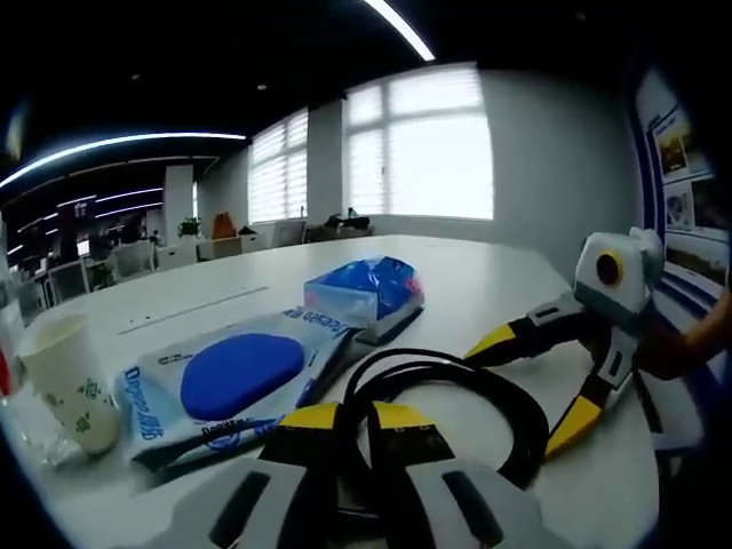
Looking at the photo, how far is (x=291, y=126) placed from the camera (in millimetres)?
3126

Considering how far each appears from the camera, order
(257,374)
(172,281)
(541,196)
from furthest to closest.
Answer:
(541,196), (172,281), (257,374)

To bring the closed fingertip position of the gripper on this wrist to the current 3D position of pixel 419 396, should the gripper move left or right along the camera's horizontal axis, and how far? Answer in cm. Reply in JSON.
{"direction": "right", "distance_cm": 4.4}

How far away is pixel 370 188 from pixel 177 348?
8.896 feet

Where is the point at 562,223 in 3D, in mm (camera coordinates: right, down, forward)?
(1702, -558, 1470)

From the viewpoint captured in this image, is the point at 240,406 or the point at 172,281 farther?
the point at 172,281

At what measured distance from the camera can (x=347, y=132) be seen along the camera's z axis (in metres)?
2.591

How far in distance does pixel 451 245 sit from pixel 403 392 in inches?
45.92

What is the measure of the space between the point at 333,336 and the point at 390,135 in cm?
274.9

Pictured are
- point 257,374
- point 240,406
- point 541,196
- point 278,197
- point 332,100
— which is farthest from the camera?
point 278,197

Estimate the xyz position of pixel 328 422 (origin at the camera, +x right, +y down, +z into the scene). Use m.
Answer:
(-0.014, 0.055, 0.088)

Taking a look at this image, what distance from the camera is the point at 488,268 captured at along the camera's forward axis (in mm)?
624

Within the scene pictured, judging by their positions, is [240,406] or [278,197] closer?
[240,406]

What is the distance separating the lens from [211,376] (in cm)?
14.9

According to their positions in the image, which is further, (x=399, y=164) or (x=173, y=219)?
(x=173, y=219)

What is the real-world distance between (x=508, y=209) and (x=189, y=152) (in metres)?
5.448

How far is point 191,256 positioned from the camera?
8.037 feet

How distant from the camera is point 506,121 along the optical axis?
5.021 ft

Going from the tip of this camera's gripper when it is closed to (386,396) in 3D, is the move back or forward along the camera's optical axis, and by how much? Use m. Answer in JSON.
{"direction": "forward", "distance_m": 0.030}

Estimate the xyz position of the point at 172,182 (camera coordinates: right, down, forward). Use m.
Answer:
(-3.793, -2.135, 3.361)

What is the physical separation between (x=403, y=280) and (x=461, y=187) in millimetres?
2144

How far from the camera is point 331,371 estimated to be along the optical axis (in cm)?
18.1

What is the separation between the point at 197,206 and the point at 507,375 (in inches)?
247.00

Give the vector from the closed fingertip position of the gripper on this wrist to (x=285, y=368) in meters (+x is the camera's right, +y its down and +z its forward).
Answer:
(-0.056, 0.010, 0.048)

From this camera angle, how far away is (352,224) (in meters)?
2.408

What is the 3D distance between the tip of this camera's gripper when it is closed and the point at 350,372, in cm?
7.3

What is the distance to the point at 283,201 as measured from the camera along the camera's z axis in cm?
349.9
